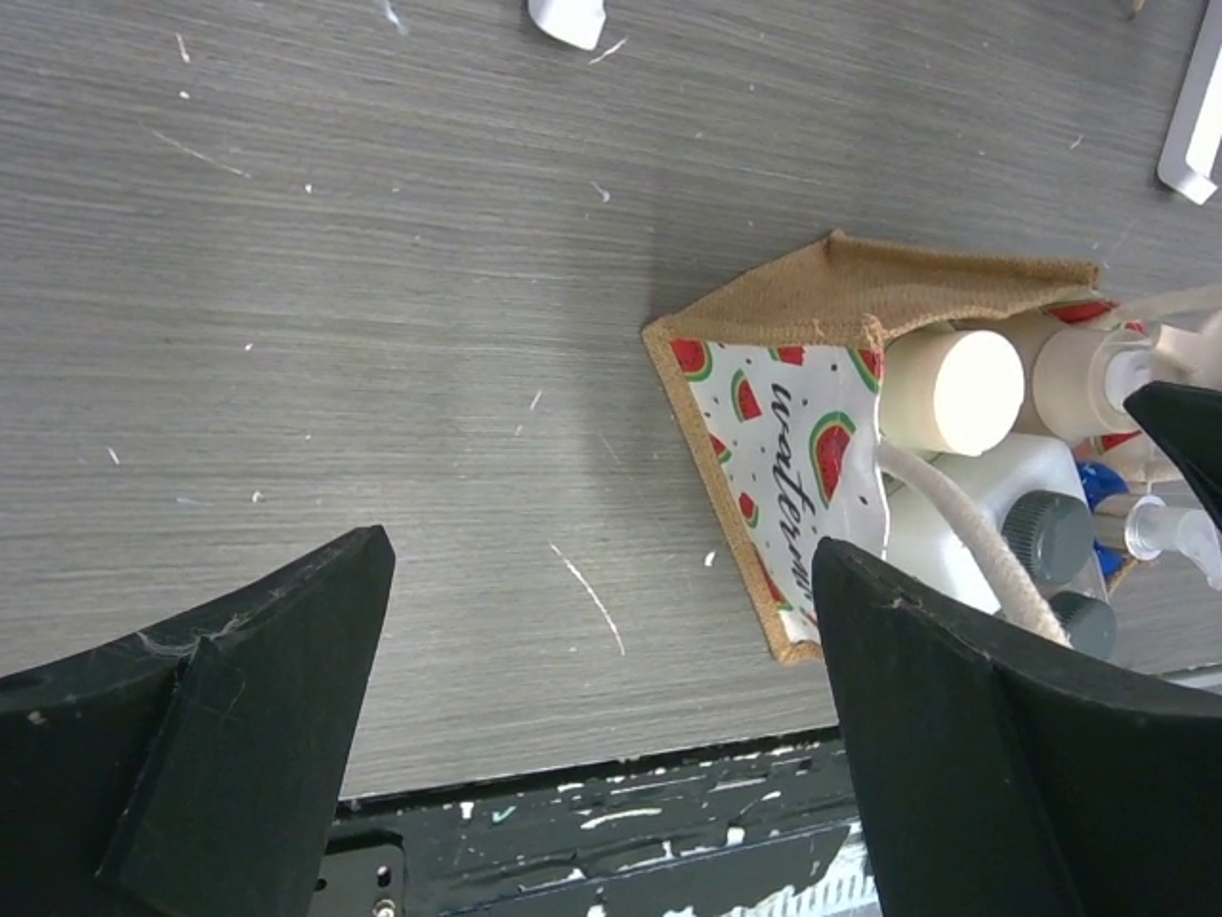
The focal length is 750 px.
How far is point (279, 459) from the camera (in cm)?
33.1
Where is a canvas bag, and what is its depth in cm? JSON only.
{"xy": [770, 363], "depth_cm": 32.6}
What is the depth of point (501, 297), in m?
0.359
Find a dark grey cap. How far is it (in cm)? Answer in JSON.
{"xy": [1051, 526], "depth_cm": 27.1}
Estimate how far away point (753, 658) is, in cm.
45.0
